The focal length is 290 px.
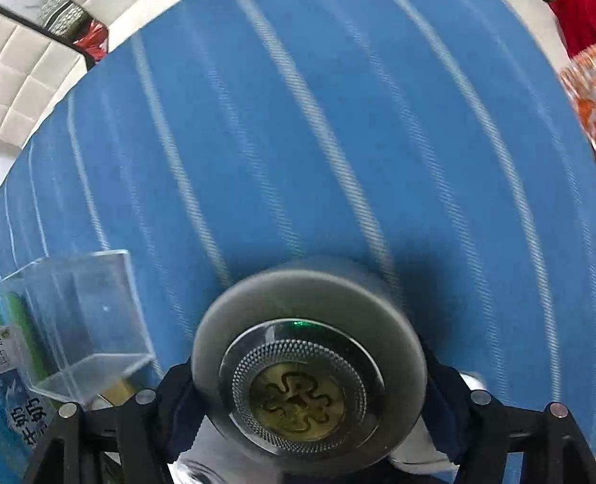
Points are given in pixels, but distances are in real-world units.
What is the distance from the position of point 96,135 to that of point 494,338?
0.236 metres

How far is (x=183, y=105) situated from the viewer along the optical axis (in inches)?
4.94

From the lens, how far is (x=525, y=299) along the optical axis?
9.8 centimetres

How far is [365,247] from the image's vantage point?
11.2cm

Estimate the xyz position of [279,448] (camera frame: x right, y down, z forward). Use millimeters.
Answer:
(-6, 61, 72)

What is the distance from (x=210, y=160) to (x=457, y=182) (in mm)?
105

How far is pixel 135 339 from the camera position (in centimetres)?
13.8

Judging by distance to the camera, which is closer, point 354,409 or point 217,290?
point 354,409

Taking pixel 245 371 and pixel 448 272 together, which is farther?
pixel 448 272

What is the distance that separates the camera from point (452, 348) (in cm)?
10.6

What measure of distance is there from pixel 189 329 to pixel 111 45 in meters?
0.193

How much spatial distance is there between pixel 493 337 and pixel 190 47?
0.203 m

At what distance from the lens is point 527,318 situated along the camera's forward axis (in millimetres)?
97

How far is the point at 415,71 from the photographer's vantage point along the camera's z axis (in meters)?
0.103

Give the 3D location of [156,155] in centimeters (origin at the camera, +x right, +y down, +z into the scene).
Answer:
(-7.0, -4.3, 13.0)

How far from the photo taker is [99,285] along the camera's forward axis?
0.142 meters

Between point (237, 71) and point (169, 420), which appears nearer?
point (169, 420)

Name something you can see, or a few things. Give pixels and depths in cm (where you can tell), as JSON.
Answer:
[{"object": "round silver can", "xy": [308, 380], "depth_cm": 6.7}, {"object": "clear box", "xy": [77, 318]}]
